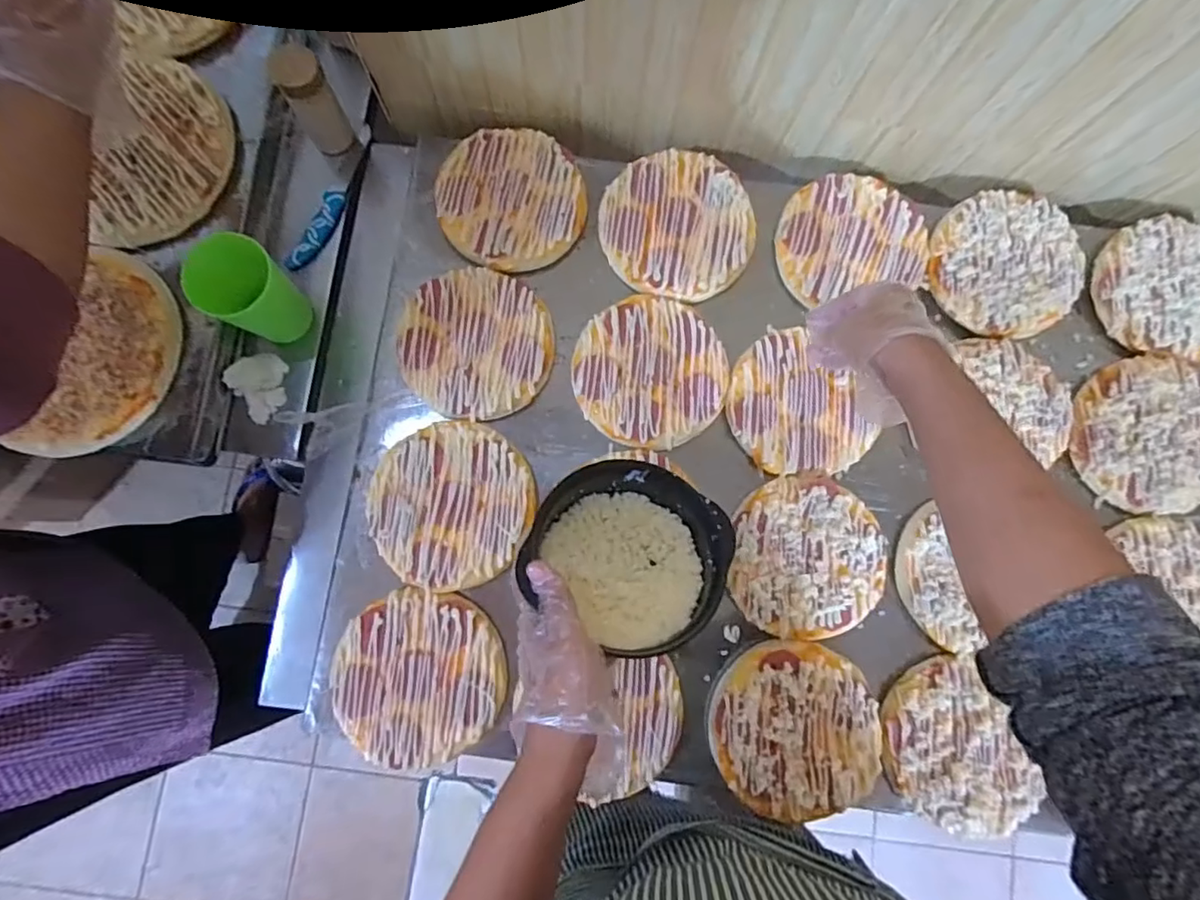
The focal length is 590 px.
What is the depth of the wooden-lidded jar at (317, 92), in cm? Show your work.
Opposite edges: (281, 44), (338, 156)
Physical size ≈ 12.8 cm
Size in pixels = √((338 - 281)² + (156 - 44)²) = 126 px
Depth = focal length × physical size / size in pixels = 590 × 12.8 / 126 = 59.9 cm
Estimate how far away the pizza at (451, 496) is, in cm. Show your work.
Opposite edges: (365, 505), (537, 505)
Physical size ≈ 16.0 cm
Size in pixels = 537 - 365 = 172 px
Depth = focal length × physical size / size in pixels = 590 × 16.0 / 172 = 54.9 cm
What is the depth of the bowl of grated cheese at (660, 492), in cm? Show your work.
Opposite edges: (541, 502), (716, 609)
Physical size ≈ 15.8 cm
Size in pixels = √((716 - 541)² + (609 - 502)²) = 205 px
Depth = focal length × physical size / size in pixels = 590 × 15.8 / 205 = 45.5 cm
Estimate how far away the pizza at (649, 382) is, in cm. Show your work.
Opposite edges: (570, 372), (729, 372)
Physical size ≈ 15.5 cm
Size in pixels = 729 - 570 = 159 px
Depth = focal length × physical size / size in pixels = 590 × 15.5 / 159 = 57.5 cm
